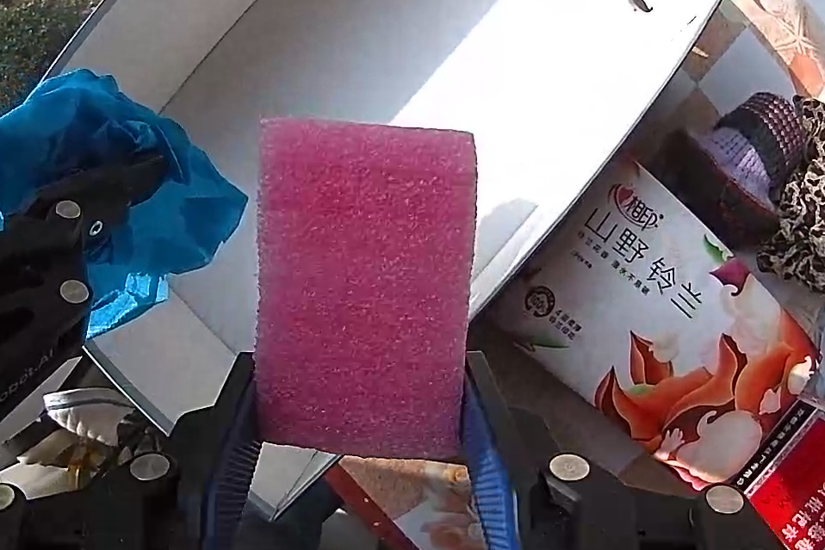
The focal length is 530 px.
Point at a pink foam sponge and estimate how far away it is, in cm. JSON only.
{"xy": [365, 278], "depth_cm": 10.3}
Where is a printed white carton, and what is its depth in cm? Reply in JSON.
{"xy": [657, 304], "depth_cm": 19.2}
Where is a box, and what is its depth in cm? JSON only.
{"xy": [400, 3], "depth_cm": 27.9}
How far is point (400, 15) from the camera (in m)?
0.279
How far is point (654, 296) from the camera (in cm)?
19.3
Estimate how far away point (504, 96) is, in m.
0.268
